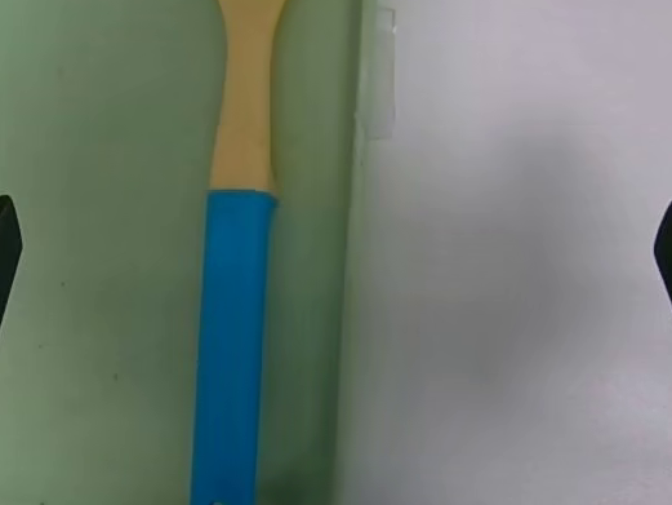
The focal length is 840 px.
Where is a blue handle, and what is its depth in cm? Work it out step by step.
Pixel: (240, 209)
Edge pixels: (197, 365), (260, 369)
Size in pixels = √((260 − 197)² + (369 − 365)²) = 63 px
Real size ≈ 1.4 cm
Distance from the camera = focal length × real size ÷ size in pixels = 840 × 1.4 ÷ 63 = 18.7 cm
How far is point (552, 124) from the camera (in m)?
0.188
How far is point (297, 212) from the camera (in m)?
0.198
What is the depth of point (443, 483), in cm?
19.2
